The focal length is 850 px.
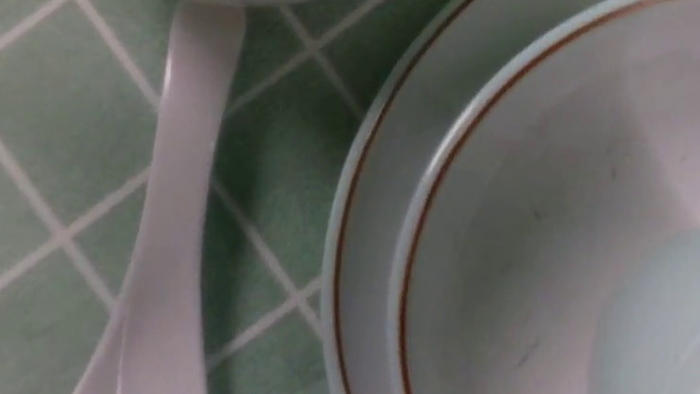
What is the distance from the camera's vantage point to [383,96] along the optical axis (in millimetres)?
204

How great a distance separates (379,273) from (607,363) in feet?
0.185

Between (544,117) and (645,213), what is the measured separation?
34 mm

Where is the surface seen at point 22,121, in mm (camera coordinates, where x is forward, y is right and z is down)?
(222, -85, -19)

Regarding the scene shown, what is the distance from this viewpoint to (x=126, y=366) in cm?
21.5

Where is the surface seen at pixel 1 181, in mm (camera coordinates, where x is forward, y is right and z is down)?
(221, -90, -4)

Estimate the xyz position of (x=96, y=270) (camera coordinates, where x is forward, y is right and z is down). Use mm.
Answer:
(219, -66, 19)

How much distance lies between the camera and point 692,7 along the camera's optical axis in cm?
20.2

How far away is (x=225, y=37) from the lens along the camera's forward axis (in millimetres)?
217

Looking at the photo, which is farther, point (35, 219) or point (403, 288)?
point (35, 219)

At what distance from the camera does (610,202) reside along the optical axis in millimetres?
207

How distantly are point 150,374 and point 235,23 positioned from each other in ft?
0.299

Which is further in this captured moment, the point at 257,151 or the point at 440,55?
the point at 257,151

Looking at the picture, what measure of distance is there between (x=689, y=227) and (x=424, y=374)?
72mm

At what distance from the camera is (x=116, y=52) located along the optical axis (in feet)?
0.727

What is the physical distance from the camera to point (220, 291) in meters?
0.216

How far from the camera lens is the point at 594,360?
0.664ft

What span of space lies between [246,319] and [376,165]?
0.175 ft

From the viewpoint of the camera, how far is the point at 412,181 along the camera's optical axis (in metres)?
0.200

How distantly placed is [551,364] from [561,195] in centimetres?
4.1
